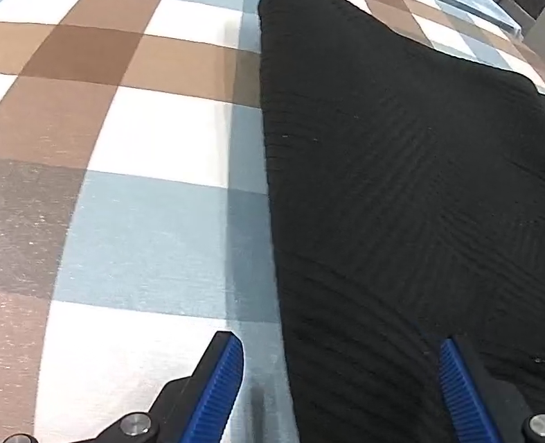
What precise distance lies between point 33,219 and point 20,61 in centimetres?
13.2

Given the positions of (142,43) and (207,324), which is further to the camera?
(142,43)

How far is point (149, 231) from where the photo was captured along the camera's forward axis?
179 millimetres

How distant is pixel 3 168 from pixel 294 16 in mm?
196

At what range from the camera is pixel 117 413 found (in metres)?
0.13

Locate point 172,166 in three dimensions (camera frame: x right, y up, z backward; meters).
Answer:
(-0.049, 0.027, -0.205)

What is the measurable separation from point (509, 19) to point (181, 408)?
1488mm

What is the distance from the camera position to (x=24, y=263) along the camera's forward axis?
153 millimetres

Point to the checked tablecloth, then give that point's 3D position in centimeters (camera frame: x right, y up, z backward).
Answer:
(40,156), at (-11.6, 3.2, -18.7)

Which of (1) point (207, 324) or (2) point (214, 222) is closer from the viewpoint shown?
(1) point (207, 324)

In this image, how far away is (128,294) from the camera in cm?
15.9

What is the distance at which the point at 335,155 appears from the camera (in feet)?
0.60

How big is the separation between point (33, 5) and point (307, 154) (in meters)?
0.27

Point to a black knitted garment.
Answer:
(421, 210)

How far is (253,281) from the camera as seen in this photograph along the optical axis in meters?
0.18

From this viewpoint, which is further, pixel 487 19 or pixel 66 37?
pixel 487 19

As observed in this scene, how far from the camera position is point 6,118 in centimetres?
19.6

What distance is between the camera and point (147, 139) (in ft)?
0.70

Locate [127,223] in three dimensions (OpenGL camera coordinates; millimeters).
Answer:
(-63, -1, -178)
